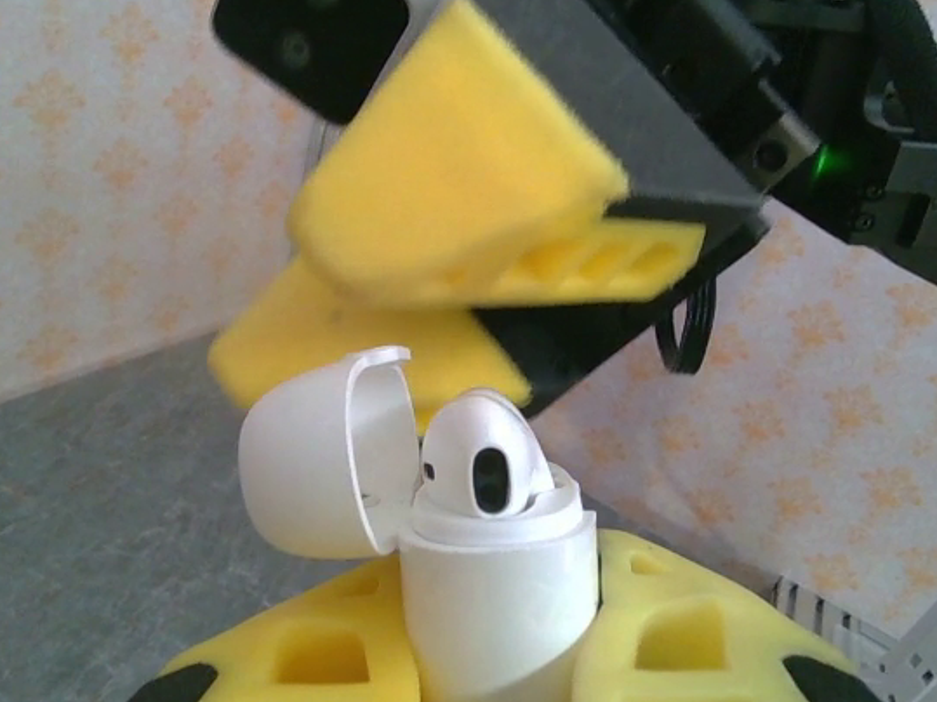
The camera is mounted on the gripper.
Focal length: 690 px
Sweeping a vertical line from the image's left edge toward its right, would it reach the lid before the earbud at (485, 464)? Yes.
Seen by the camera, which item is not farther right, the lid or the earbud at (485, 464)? The lid.
